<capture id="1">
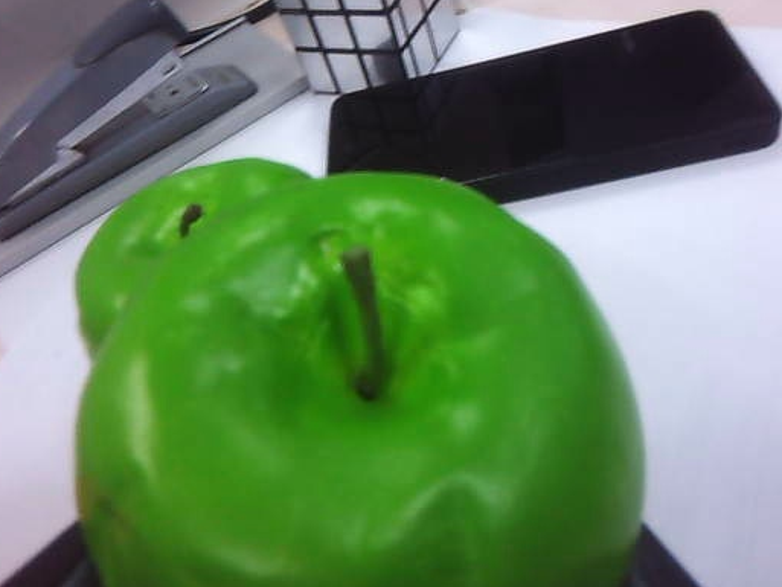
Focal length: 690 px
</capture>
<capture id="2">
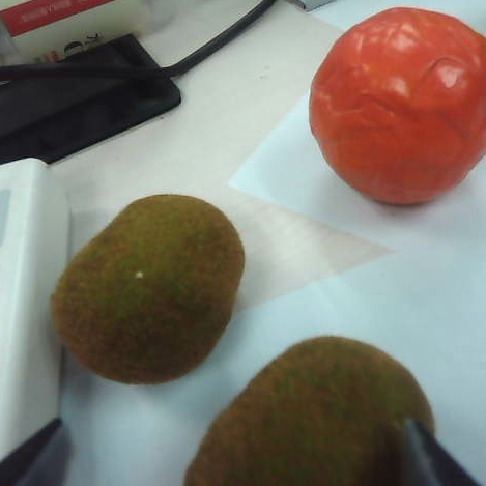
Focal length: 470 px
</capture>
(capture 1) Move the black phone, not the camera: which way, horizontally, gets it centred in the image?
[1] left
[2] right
[1]
